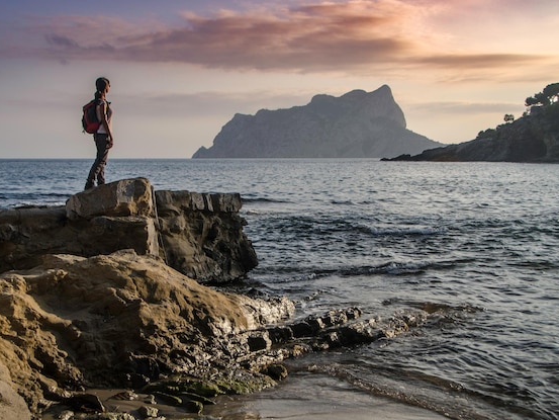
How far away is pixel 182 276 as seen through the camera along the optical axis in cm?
899

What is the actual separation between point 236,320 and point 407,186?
49.0m

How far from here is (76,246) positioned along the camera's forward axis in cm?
1064

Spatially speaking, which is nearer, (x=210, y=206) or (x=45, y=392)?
(x=45, y=392)

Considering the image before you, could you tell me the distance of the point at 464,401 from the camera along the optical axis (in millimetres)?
6928

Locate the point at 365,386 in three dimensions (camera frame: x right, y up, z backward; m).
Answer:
(1.09, -2.23, -7.27)

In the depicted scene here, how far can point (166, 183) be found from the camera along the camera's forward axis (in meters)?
64.5

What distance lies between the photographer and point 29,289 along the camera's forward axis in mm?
7130

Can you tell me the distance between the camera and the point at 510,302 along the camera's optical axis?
11585 mm

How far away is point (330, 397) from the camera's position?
6.82 metres

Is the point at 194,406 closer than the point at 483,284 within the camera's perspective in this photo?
Yes

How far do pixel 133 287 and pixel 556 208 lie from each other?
29341 millimetres

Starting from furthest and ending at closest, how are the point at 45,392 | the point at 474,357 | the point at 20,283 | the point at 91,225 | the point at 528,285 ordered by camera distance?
the point at 528,285
the point at 91,225
the point at 474,357
the point at 20,283
the point at 45,392

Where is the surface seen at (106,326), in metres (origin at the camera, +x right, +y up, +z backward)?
(-2.15, -1.45, -7.10)

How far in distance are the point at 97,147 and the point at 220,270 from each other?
4.53 m

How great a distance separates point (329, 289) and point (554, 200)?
95.9 ft

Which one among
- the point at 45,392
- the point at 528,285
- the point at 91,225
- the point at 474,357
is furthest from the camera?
the point at 528,285

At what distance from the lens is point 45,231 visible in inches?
424

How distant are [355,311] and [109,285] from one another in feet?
15.5

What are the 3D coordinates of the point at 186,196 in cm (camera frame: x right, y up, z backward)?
(-230, 32, -1412)

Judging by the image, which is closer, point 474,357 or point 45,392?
point 45,392

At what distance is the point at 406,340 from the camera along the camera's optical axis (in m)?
9.18

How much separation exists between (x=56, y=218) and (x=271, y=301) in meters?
4.39
